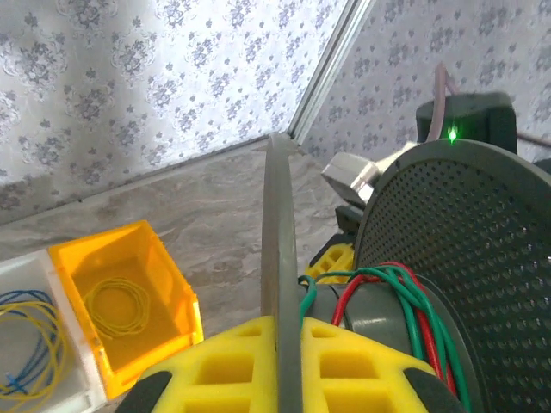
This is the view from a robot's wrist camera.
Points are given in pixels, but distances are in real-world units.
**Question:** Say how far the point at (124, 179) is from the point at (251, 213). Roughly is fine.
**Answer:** 0.24 m

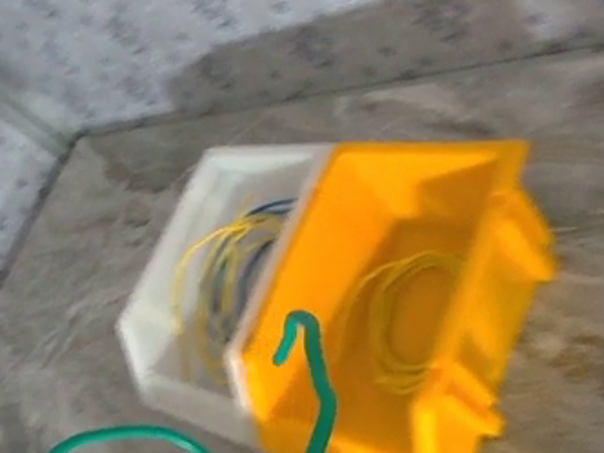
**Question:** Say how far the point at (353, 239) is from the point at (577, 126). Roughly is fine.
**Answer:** 0.15 m

